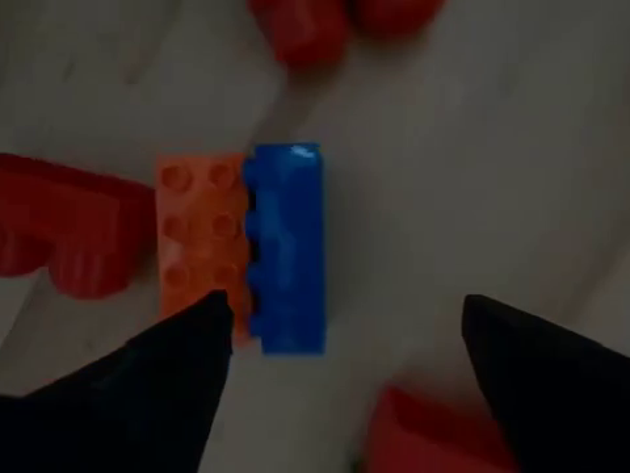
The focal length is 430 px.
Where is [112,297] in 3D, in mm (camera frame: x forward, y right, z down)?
(165, -79, 24)

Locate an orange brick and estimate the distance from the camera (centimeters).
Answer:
(201, 239), 13.0 centimeters

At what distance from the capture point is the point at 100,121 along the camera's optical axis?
16.2 cm

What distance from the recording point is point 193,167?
128 millimetres

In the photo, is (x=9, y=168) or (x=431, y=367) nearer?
(x=9, y=168)

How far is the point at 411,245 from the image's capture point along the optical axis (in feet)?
0.523

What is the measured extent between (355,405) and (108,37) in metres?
0.169

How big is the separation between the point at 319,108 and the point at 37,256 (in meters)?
0.109

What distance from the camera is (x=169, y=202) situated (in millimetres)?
129

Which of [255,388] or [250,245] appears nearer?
[250,245]

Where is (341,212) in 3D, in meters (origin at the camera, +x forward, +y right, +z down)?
(0.160, 0.010, -0.009)

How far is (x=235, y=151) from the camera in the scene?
160 mm

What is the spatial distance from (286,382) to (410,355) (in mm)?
48

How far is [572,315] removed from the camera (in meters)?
0.158

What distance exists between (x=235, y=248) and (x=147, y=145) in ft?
0.207

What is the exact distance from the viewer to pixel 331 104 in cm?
15.8

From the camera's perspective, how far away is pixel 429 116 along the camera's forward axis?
15.6 cm
